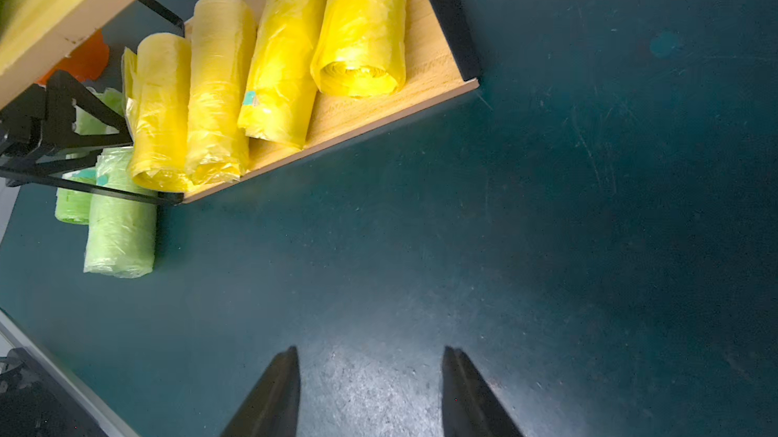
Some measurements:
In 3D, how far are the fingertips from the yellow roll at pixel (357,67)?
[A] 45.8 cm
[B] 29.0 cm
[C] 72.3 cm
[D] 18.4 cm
D
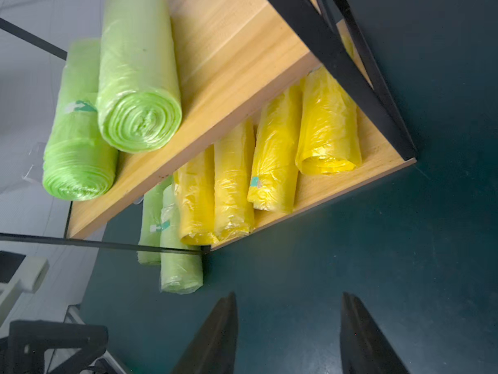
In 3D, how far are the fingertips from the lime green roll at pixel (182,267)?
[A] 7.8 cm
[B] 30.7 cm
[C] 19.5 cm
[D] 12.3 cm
B
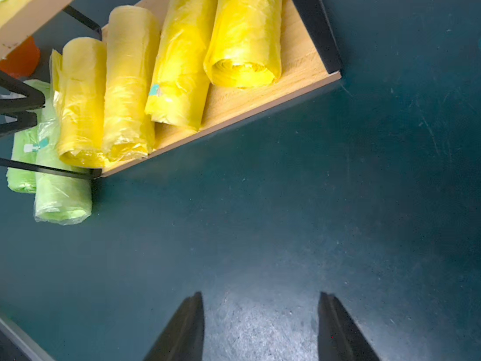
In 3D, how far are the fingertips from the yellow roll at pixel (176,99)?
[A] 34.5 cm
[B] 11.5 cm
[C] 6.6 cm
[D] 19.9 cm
D
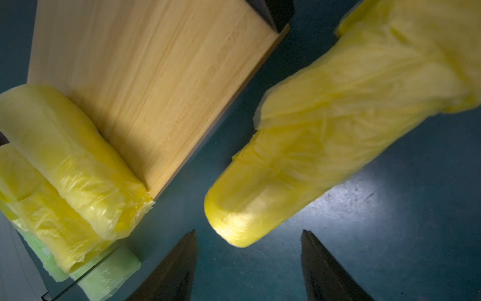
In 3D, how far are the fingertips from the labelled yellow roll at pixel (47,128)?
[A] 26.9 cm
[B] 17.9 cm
B
